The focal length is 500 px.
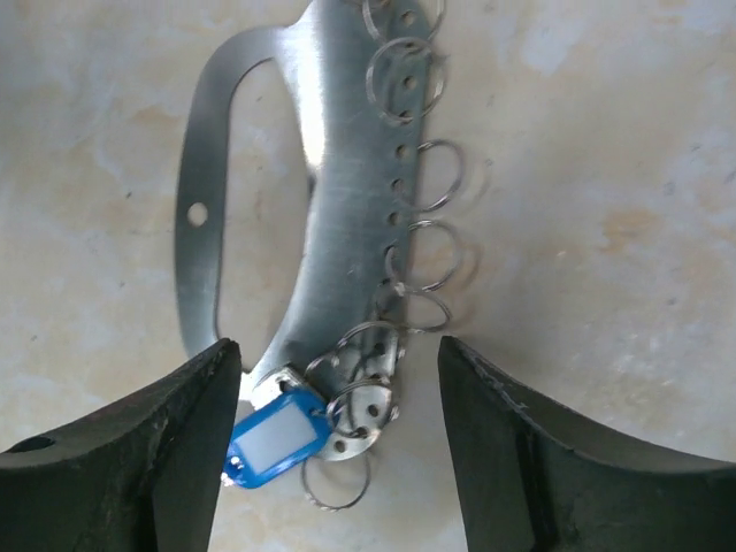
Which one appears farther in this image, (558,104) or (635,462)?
(558,104)

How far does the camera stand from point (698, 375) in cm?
13.7

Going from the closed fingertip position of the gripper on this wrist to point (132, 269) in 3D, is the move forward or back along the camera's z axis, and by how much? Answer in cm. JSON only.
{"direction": "forward", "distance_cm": 3.2}

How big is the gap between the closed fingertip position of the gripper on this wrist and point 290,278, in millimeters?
31

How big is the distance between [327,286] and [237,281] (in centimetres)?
3.3

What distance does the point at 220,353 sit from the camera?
0.406ft

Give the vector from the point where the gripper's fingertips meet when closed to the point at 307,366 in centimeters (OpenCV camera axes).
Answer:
(-1.2, 0.8, 1.6)

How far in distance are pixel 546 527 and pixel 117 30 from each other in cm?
19.7

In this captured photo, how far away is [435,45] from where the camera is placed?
0.147 metres

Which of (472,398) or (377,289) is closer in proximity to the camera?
(472,398)

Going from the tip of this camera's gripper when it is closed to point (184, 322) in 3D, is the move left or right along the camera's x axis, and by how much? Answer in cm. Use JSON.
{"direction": "left", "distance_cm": 5.8}

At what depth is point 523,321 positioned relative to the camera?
0.484 feet

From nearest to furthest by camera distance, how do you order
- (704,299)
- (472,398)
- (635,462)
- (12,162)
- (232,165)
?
(635,462), (472,398), (704,299), (232,165), (12,162)

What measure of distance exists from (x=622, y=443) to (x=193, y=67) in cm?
16.5

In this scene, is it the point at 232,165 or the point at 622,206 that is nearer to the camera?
the point at 622,206

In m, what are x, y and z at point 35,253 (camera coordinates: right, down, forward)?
(-0.132, -0.009, 0.192)

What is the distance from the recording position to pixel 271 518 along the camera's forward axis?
17.5 centimetres

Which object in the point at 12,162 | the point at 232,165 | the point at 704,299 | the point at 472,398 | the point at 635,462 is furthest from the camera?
the point at 12,162

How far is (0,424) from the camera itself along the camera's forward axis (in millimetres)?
205

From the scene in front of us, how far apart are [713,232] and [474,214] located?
0.062m

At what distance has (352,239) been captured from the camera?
0.158m

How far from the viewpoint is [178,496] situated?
0.304 ft

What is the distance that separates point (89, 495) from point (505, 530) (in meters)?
0.069

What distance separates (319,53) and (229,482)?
14.8 cm

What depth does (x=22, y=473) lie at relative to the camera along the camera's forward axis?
4.8 cm

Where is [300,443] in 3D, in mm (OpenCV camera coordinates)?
(-22, 55, 161)

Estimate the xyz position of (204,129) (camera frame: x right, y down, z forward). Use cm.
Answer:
(-5.6, -5.0, 16.8)
